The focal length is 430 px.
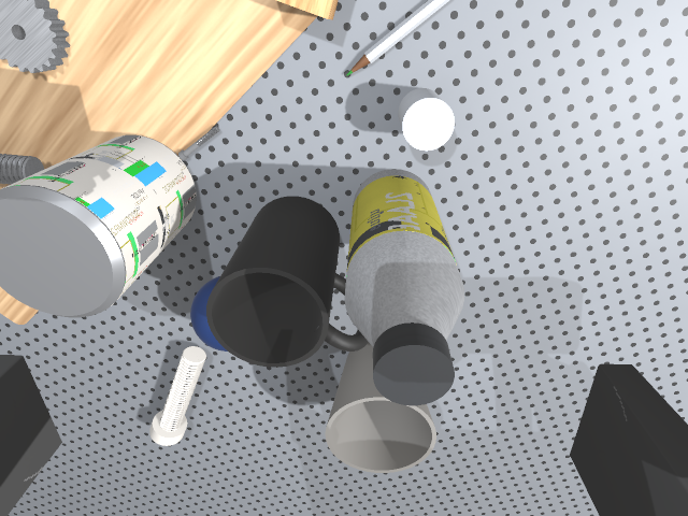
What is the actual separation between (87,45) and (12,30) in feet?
0.127

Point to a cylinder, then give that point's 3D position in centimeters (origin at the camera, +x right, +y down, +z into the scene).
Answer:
(426,119), at (4.5, -7.6, 23.9)

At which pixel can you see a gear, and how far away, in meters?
(31,36), 0.253 meters

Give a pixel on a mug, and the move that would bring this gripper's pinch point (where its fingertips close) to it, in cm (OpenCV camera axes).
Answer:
(277, 303), offset (-3.8, 0.2, 21.4)

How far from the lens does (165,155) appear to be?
28.0 cm

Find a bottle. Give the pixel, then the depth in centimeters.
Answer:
(403, 286), 17.9 centimeters

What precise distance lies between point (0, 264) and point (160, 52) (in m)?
0.151

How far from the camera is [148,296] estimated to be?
35.5cm

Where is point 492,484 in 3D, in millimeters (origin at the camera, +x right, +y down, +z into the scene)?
(153, 233, 446)

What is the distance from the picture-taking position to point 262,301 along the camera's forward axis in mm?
293

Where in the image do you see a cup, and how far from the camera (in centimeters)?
[375,423], 35.6 centimeters

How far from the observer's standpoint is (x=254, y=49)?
262 mm

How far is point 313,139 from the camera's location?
287 mm

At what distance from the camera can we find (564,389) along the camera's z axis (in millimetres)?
380

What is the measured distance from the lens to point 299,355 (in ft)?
0.809

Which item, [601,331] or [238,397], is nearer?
[601,331]

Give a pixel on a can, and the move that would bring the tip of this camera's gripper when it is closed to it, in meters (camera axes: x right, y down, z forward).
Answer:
(91, 225), offset (-0.110, -0.044, 0.118)

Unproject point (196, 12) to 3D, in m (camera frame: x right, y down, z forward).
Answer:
(-0.087, -0.144, 0.254)

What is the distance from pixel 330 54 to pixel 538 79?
0.415 feet

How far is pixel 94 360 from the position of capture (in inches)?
15.45

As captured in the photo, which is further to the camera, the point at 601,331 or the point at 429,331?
the point at 601,331

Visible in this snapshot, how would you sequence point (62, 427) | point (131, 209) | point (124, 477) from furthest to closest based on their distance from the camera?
point (124, 477) > point (62, 427) > point (131, 209)

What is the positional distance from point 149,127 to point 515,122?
0.781ft
